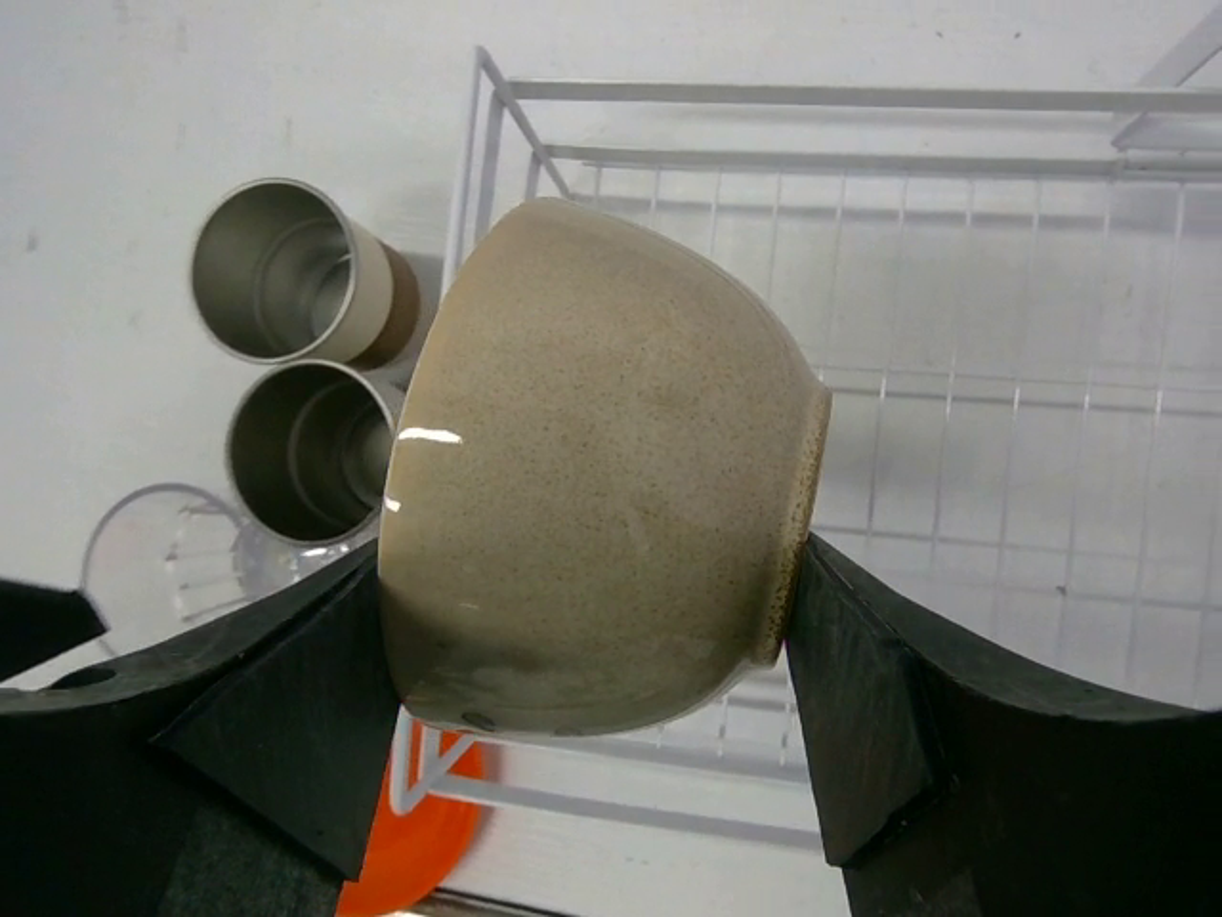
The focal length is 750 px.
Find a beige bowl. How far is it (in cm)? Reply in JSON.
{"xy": [608, 447], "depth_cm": 11.4}
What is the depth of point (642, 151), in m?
0.33
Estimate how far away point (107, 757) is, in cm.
6.0
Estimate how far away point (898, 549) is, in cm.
35.4
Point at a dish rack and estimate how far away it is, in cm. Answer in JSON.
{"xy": [990, 262], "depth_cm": 34.9}
